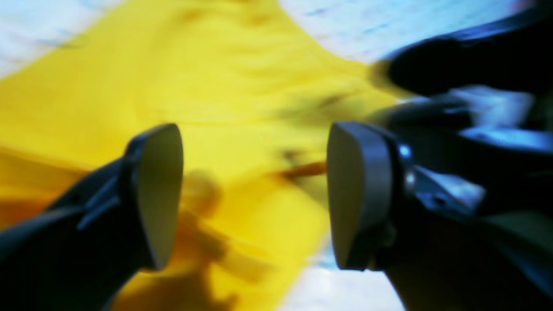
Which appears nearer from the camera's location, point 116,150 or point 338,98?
point 116,150

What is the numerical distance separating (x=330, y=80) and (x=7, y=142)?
10.07 inches

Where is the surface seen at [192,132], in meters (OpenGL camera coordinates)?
(-0.060, 0.016, -0.244)

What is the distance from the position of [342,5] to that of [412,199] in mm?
365

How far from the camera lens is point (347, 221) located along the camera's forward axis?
0.092m

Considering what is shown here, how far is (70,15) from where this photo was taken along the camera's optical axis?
0.805 feet

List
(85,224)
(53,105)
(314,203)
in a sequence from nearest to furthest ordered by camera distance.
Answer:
(85,224), (53,105), (314,203)

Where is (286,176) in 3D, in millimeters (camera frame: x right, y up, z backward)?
(8, -17, -267)

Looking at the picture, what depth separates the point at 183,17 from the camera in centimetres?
27.9

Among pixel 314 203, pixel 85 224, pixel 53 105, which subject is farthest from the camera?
pixel 314 203

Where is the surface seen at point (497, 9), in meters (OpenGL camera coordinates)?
(0.348, 0.228, -0.562)

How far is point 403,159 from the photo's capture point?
0.082 meters

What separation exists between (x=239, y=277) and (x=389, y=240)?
0.162 meters

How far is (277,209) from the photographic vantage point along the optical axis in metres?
0.256

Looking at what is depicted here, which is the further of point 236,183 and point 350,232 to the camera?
point 236,183

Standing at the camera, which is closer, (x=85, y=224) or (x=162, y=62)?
(x=85, y=224)

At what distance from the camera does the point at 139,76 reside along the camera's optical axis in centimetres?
24.5

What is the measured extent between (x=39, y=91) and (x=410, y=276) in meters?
0.237

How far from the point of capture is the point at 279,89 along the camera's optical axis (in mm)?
301

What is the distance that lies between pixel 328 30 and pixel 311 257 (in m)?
0.237

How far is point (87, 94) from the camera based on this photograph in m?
0.226

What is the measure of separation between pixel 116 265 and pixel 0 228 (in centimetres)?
15.0

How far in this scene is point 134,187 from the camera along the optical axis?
0.080m
